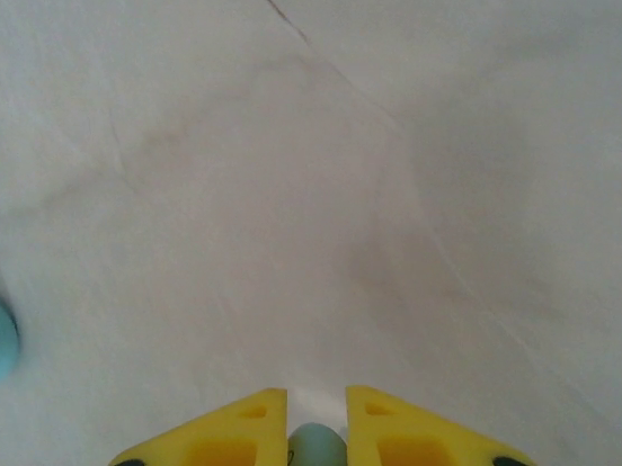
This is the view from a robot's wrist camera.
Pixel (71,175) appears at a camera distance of 5.7 inches.
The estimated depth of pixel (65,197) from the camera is 5.8 inches.
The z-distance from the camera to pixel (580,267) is 4.1 inches.
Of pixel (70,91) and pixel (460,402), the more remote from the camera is pixel (70,91).
